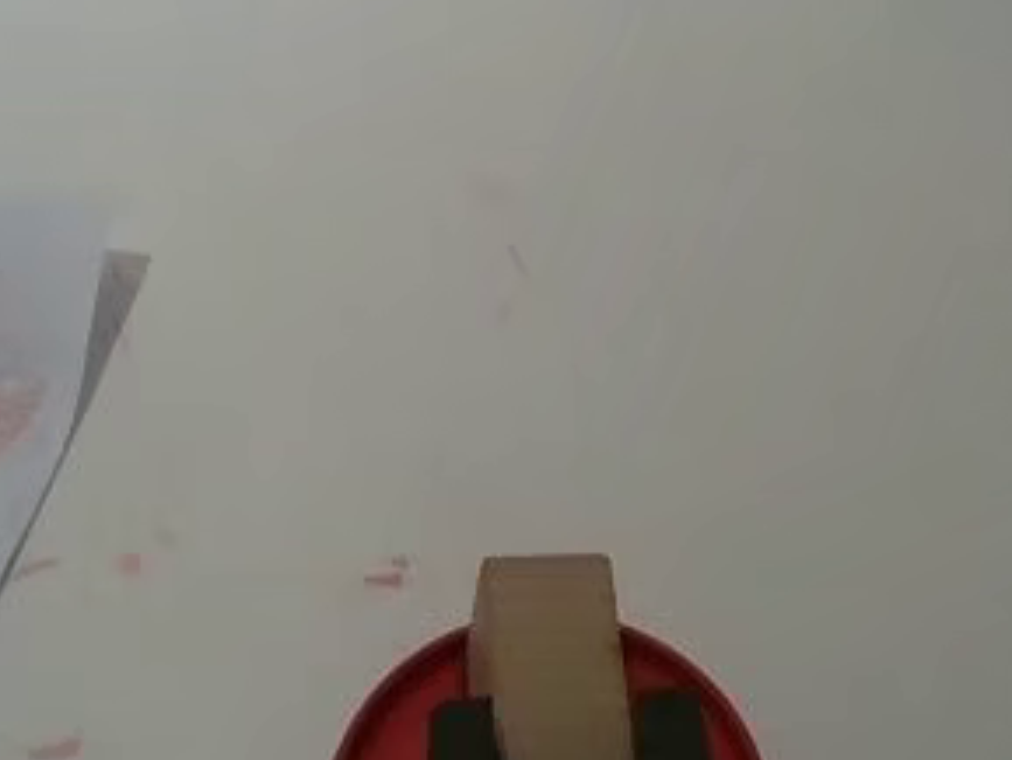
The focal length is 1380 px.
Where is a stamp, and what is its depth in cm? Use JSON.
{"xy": [551, 635], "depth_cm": 17.3}
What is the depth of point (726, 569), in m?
0.235
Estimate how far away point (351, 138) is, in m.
0.282
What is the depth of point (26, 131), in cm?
27.9
